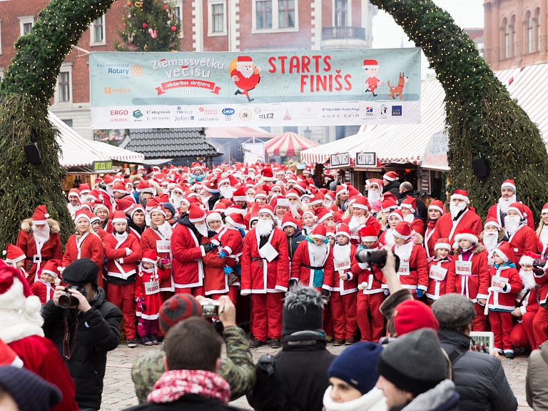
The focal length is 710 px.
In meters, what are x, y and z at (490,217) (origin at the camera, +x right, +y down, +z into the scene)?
(3.04, 0.17, 9.99)

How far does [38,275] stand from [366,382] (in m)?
7.41

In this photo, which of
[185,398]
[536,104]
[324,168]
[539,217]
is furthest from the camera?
[324,168]

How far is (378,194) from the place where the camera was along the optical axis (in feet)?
53.4

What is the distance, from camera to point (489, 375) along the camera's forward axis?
3771mm

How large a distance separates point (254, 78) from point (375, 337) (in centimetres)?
535

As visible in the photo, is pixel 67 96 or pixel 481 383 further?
pixel 67 96

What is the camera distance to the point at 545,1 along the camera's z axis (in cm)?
4659

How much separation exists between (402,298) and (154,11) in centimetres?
3921

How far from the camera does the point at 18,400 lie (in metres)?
2.69

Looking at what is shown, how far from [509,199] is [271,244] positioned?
3644 millimetres

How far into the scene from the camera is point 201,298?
156 inches

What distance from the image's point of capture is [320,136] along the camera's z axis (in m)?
55.9

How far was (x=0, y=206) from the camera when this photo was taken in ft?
34.2

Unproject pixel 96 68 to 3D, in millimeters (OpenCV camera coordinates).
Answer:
(-3051, -2345, 12234)

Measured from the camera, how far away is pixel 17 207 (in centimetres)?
1037

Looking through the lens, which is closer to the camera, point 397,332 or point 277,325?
point 397,332

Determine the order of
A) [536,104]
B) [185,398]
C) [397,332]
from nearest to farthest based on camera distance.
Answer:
1. [185,398]
2. [397,332]
3. [536,104]

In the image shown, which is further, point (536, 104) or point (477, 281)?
point (536, 104)

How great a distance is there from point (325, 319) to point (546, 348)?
21.0ft

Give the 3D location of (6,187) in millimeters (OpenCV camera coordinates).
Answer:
(-3918, -261, 10398)

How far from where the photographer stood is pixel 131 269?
9.89 meters

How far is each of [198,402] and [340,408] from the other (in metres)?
0.71
